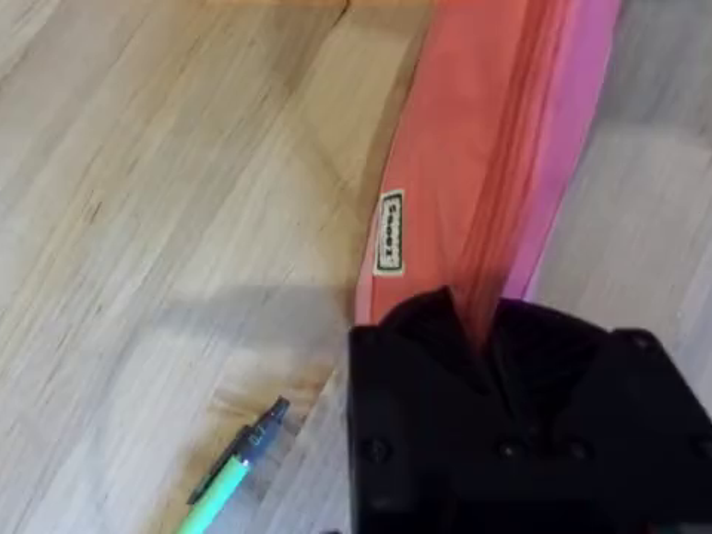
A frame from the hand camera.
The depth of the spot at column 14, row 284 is 26.6 centimetres.
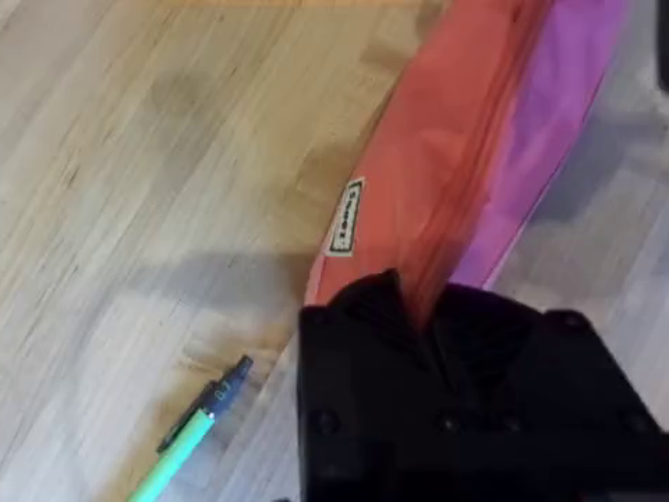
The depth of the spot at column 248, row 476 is 25.0 centimetres.
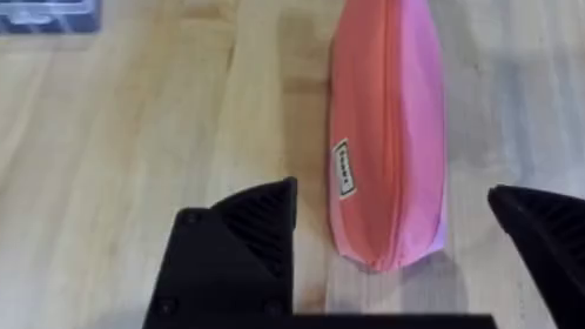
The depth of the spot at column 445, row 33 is 38.4 centimetres.
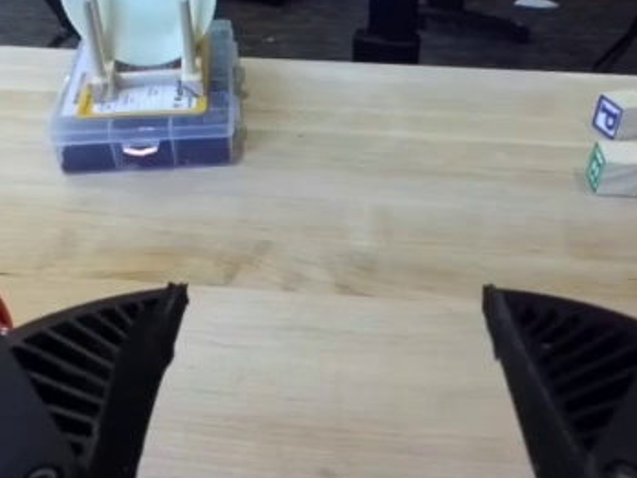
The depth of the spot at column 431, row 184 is 49.1 centimetres.
